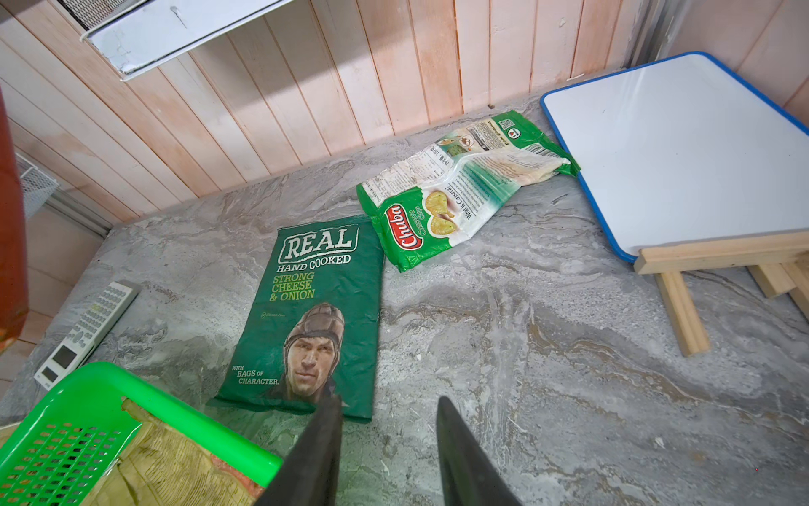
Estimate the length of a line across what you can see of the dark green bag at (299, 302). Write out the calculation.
Actual size ≈ 25.4 cm
Endpoints: (290, 410), (307, 224)
Apparent size = √((307 - 290)² + (410 - 224)²) = 187 px
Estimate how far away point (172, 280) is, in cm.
51.2
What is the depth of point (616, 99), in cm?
39.6
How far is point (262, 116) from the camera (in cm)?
54.0
